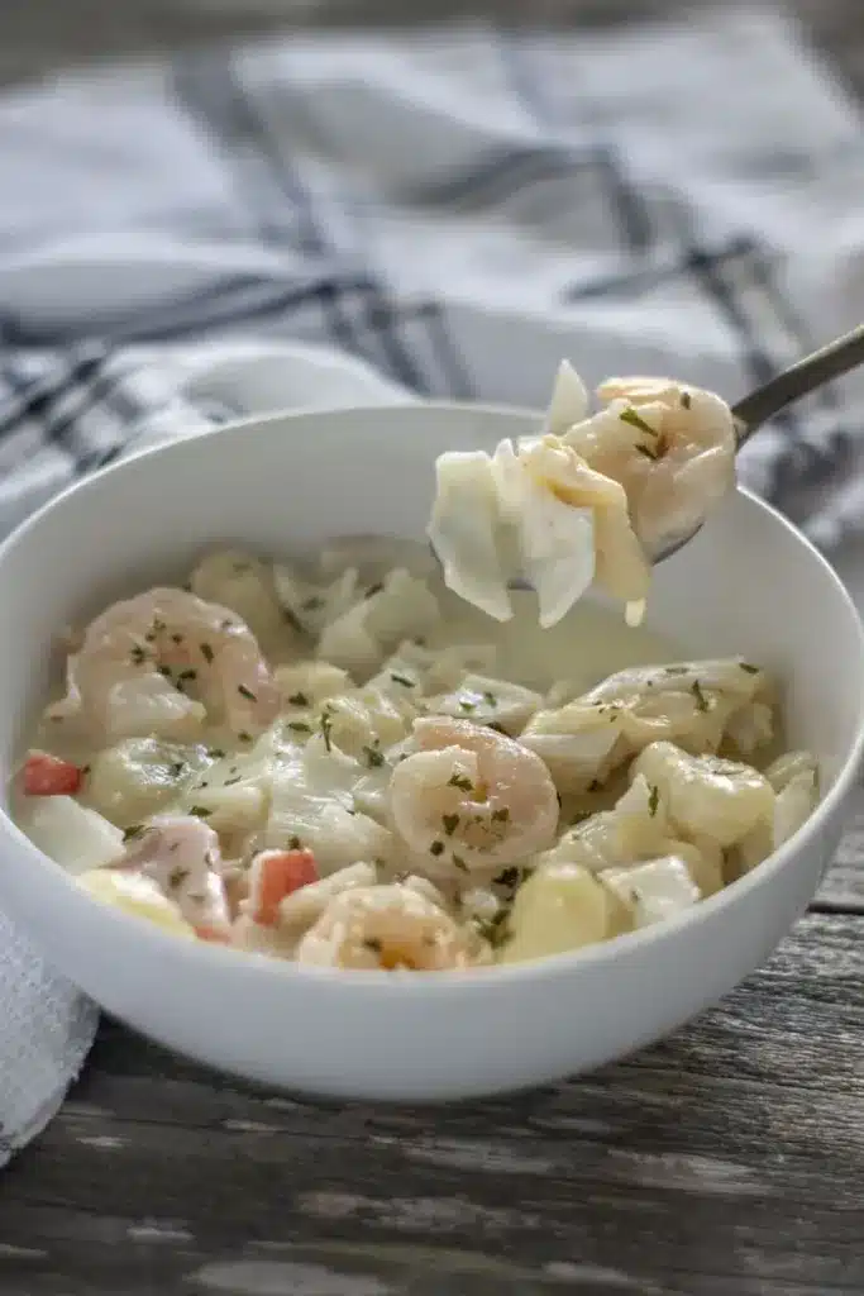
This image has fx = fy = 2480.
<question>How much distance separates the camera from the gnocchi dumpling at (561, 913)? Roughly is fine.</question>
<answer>I'd say 38 cm.</answer>
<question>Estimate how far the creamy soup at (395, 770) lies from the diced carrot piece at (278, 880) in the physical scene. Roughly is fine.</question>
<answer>Approximately 3 cm.</answer>
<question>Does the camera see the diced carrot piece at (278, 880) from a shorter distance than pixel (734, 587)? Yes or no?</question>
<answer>Yes.</answer>
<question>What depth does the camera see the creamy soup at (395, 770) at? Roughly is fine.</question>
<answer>The camera is 42 cm from the creamy soup at (395, 770).</answer>
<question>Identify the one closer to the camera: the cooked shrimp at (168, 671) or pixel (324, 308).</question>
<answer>The cooked shrimp at (168, 671) is nearer.</answer>
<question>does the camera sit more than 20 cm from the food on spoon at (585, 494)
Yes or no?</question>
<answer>Yes.</answer>
